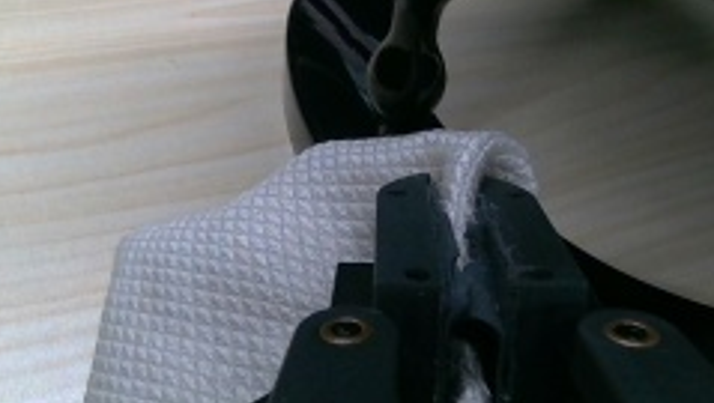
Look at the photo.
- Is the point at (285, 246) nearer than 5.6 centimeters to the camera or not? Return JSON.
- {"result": false}
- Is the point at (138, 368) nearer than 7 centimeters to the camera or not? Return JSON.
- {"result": false}
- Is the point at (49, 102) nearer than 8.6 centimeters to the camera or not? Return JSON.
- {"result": false}
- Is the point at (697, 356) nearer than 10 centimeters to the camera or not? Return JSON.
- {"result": true}
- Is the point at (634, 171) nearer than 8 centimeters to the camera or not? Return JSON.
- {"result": false}
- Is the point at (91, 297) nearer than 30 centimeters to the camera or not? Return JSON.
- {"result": true}
